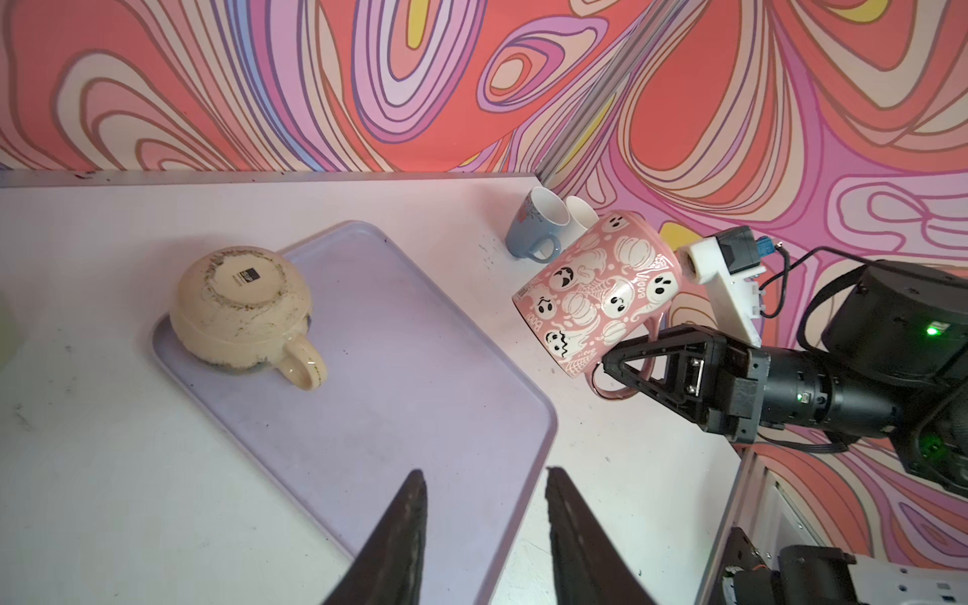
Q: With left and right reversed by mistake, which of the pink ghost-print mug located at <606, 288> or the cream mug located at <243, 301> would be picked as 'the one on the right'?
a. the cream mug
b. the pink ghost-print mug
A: a
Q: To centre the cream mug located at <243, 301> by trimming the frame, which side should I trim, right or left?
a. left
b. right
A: b
